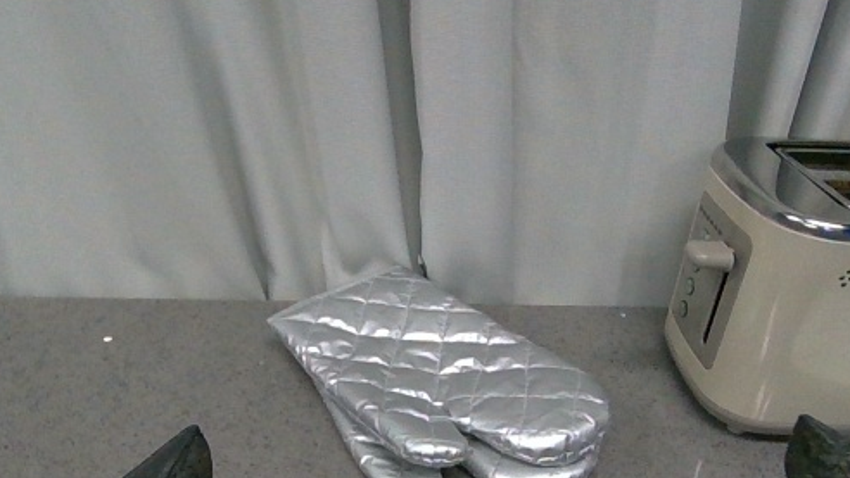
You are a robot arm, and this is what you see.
- Estimate the camera's range to the toaster at <824, 306>. (Unit: cm)
- That's 45.1 cm.
